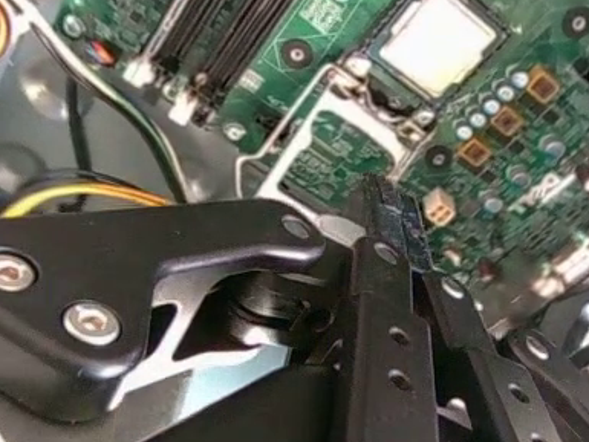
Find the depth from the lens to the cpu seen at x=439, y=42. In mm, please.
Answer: 225 mm
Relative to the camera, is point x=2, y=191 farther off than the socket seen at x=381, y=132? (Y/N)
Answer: Y
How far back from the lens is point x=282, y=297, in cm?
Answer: 12 cm
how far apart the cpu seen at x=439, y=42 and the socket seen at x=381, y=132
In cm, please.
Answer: 4 cm
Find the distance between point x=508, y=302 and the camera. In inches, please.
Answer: 11 in
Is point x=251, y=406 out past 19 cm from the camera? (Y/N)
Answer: N
